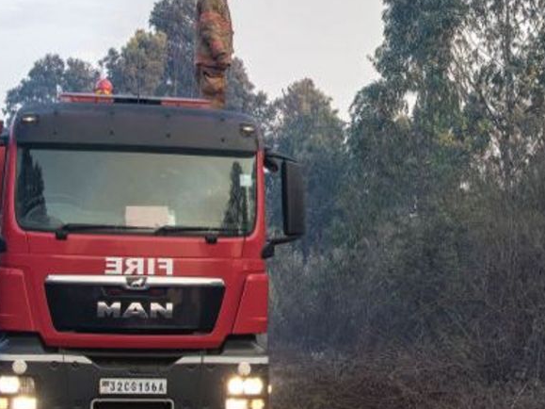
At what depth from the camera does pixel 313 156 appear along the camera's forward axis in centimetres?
4886

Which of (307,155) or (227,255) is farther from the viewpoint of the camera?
(307,155)

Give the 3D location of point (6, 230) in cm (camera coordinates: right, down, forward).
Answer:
(-215, 21, 857)

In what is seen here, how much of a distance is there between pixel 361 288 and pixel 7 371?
1793 centimetres

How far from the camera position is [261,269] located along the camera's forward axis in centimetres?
891

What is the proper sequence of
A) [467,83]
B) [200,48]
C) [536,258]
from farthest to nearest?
[467,83], [536,258], [200,48]

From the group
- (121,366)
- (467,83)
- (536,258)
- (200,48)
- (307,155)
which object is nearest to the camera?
(121,366)

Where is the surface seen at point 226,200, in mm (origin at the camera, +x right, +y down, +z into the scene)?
(-384, -35, 8938)

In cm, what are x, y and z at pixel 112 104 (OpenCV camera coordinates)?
(-137, -86, 914)

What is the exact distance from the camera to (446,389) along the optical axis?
12.8 m

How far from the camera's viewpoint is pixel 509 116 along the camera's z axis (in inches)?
1035

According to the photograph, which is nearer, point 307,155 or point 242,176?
point 242,176

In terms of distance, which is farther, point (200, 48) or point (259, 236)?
point (200, 48)

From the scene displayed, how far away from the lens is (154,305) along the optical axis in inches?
335

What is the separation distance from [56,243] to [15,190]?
0.61 meters

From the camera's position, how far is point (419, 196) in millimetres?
27857

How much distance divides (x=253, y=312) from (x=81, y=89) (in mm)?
69668

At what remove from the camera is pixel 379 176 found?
30.3 m

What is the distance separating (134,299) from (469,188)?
10.7 meters

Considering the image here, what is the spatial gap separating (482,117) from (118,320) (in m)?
21.8

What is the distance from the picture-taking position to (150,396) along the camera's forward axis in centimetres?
841

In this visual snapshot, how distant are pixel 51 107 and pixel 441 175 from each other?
17010 millimetres

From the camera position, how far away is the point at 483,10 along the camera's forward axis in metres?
30.4
